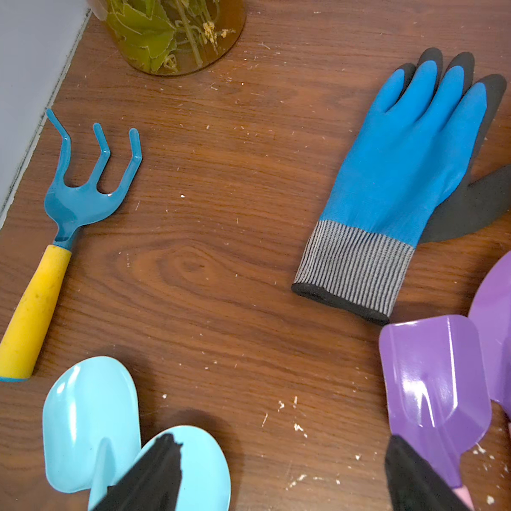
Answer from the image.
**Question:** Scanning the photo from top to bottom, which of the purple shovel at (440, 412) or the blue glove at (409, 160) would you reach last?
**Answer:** The purple shovel

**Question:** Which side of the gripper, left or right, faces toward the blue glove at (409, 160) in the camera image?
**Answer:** Right

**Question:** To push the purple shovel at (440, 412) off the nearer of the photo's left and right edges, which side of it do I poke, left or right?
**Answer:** Left

